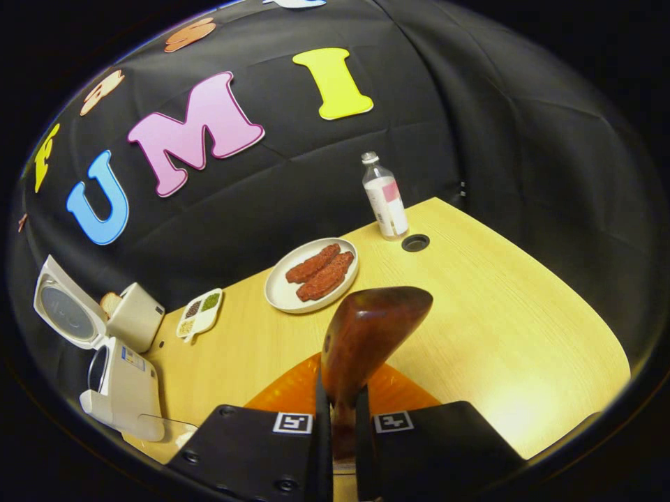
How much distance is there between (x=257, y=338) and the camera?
363 mm

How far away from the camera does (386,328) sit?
69 millimetres

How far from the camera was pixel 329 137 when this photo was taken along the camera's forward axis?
1.757ft

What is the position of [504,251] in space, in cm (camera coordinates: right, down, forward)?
(28.2, -0.2, 29.7)

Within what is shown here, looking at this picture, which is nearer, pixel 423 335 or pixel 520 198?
pixel 423 335

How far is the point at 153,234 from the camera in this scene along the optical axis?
52.2cm

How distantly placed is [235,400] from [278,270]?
32.6cm

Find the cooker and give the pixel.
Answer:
(123,384)

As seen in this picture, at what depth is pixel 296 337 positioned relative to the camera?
33.6cm

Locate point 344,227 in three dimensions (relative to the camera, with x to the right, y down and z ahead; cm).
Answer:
(2.8, -8.0, 67.4)

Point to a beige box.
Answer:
(137, 322)

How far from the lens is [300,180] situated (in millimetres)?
577

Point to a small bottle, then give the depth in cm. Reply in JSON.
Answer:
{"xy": [384, 198], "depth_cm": 38.9}

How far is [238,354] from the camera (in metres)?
0.34

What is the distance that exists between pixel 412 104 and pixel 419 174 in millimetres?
274

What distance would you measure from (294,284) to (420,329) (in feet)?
0.91

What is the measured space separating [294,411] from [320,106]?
0.66 m

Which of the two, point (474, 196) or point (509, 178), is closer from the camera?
point (509, 178)

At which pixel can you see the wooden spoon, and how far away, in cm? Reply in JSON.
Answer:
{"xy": [367, 338], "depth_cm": 7.0}

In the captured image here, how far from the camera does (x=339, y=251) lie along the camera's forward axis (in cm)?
47.4

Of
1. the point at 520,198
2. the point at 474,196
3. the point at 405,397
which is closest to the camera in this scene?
the point at 405,397
